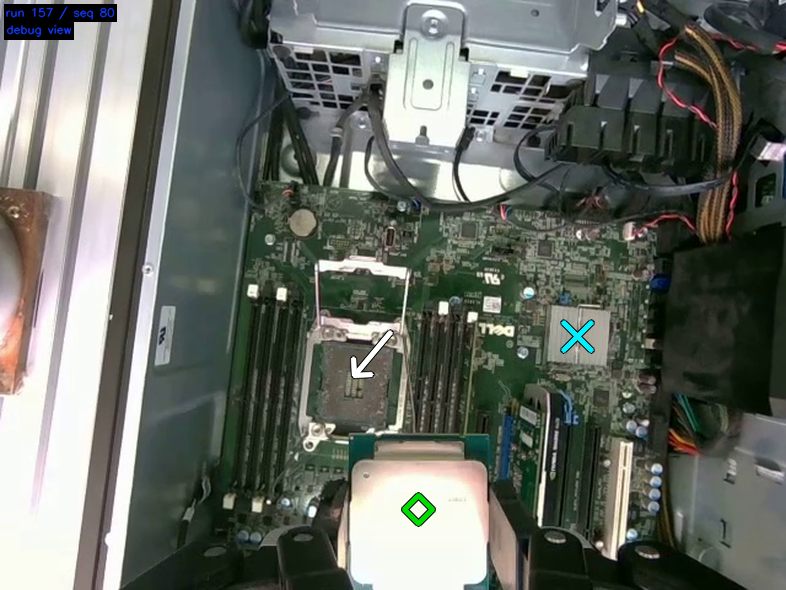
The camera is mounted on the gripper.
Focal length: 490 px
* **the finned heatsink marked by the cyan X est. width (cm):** 4
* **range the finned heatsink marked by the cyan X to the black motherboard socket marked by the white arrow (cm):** 16
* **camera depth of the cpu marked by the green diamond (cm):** 15
